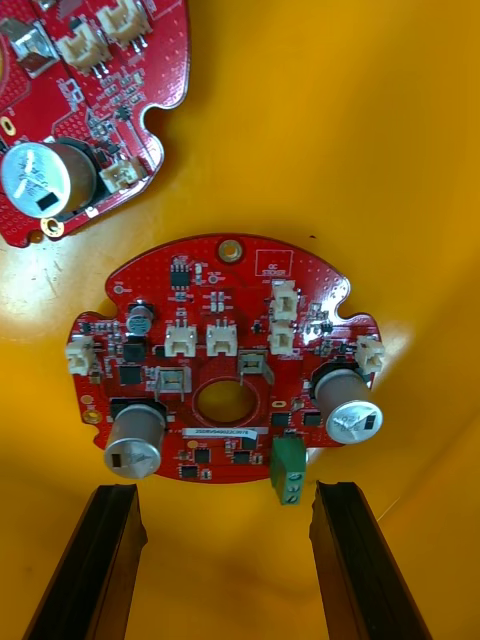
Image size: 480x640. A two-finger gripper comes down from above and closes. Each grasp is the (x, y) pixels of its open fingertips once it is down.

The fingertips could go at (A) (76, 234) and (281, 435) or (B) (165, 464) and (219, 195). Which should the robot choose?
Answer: B

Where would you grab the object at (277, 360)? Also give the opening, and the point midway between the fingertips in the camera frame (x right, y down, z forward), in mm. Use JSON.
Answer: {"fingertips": [[165, 462], [249, 201]], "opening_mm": 90, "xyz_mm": [-8, 11, 120]}

